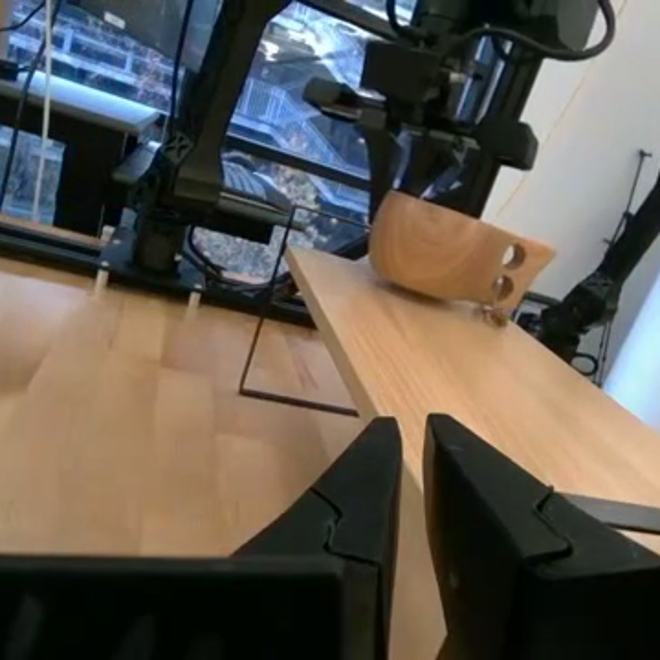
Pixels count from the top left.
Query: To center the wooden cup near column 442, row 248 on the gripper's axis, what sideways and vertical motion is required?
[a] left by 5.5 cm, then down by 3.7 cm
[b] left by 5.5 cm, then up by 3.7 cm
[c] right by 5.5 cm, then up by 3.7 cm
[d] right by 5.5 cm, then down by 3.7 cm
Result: d
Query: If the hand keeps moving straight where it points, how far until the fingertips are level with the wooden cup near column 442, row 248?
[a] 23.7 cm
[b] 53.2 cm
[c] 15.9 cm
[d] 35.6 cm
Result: d
